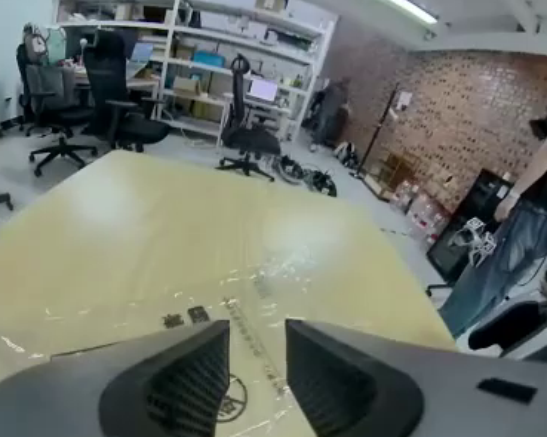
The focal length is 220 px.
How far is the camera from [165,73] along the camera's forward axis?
2.433 m

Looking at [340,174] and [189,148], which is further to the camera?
[340,174]

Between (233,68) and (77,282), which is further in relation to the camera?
(233,68)

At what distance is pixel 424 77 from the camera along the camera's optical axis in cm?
287.1

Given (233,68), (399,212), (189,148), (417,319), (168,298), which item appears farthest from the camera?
(399,212)

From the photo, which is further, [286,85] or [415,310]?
[286,85]

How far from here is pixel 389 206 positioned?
3048mm

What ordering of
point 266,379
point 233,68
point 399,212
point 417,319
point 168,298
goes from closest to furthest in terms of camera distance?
point 266,379 → point 168,298 → point 417,319 → point 233,68 → point 399,212

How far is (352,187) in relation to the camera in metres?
3.281

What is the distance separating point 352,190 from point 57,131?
3532 millimetres

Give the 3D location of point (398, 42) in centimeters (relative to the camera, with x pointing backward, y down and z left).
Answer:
(-295.6, -295.7, -216.6)

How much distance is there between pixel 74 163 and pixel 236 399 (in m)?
2.345

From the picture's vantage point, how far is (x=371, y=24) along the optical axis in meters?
2.709

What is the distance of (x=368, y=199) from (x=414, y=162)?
3.041 ft

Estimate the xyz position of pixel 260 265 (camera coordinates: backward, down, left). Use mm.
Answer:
(-274, 59, 16)

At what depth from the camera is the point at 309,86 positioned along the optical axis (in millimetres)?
2812

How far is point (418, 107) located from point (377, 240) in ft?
12.391

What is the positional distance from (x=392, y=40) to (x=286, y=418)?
477.3 cm

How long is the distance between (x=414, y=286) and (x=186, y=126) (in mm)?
3194

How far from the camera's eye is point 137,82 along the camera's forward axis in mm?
1928

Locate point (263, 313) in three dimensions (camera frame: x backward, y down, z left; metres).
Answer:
(-0.219, 0.097, 0.010)

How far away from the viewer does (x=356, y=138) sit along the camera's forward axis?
4.541 meters

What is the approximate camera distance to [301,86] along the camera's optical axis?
286.0cm
